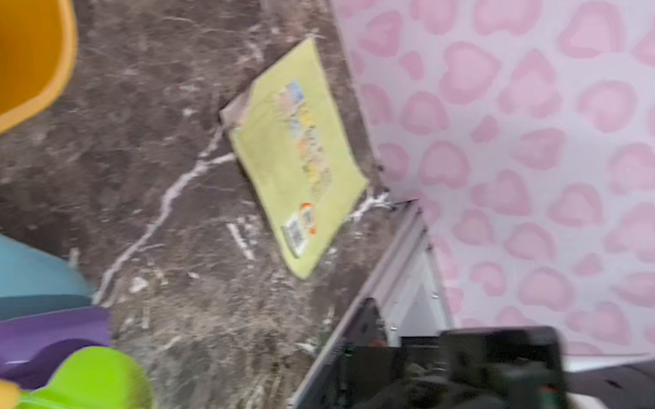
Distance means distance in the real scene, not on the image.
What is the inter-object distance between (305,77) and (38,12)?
0.326m

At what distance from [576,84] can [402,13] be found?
0.729 ft

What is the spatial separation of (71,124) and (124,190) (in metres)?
0.051

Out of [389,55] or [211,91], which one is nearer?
[211,91]

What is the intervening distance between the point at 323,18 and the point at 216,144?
0.250 metres

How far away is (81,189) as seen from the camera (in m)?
0.301

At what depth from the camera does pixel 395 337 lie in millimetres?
647

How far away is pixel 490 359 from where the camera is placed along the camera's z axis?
0.688 ft

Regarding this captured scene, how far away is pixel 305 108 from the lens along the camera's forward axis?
0.535 metres

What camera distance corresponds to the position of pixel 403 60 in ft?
2.352

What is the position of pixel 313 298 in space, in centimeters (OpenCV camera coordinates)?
(-1.7, 9.3, 51.0)

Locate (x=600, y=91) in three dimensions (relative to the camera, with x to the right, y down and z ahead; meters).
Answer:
(0.306, -0.115, 0.645)

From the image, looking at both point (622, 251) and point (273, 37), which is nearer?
point (273, 37)

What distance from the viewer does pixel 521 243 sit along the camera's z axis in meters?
0.757

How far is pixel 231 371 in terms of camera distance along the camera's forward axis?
1.284 feet

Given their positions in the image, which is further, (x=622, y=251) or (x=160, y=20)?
(x=622, y=251)

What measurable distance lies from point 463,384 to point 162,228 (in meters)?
0.236

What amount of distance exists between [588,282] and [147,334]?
638mm

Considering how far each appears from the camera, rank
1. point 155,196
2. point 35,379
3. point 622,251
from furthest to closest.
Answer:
point 622,251, point 155,196, point 35,379

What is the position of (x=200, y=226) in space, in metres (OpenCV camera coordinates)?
(-0.102, 0.017, 0.385)

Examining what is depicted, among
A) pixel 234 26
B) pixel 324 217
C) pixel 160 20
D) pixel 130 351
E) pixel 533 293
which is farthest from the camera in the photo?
pixel 533 293

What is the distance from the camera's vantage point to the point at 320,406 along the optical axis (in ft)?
1.591

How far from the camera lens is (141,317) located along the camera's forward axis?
323mm
